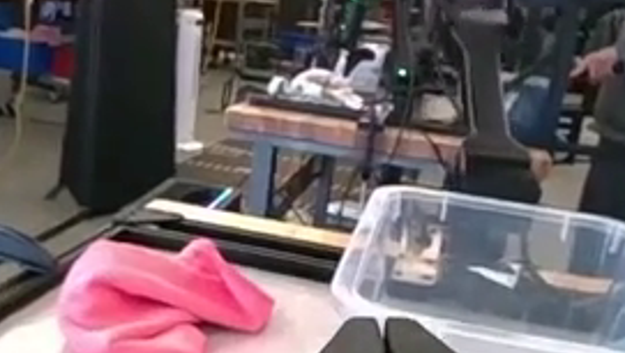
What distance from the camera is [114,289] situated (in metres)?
0.585

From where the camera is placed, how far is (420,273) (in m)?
0.552

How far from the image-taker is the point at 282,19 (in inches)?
207.07

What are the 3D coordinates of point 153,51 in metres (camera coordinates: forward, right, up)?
(3.697, -0.774, 0.601)

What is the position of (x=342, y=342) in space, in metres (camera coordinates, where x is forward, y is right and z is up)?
(0.092, 0.004, -0.021)

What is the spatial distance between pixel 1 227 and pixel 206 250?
190 millimetres

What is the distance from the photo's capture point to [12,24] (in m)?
4.959

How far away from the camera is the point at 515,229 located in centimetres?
53.5

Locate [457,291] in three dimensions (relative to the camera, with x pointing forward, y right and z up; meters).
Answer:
(0.547, 0.107, -0.086)

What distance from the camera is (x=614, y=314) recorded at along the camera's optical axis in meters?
0.485

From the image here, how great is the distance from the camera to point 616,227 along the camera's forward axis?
0.516 meters

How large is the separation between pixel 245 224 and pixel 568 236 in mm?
445

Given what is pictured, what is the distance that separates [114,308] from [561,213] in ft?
1.115

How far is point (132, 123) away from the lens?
144.67 inches

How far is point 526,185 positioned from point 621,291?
0.205 meters

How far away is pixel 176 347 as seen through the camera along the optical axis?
0.546 meters
